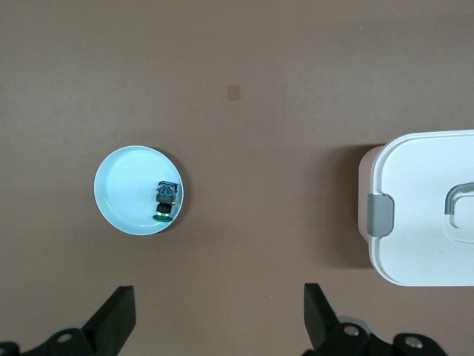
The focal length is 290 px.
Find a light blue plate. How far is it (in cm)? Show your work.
Pixel: (129, 176)
Edge pixels: (94, 190), (183, 190)
Size in the image = 183 - 94 = 89 px
True size ≈ 18.5 cm
Depth = focal length × true size / size in the image = 290 × 18.5 / 89 = 60.3 cm
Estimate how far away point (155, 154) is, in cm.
58.5
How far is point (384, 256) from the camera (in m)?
0.44
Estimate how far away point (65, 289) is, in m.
0.64
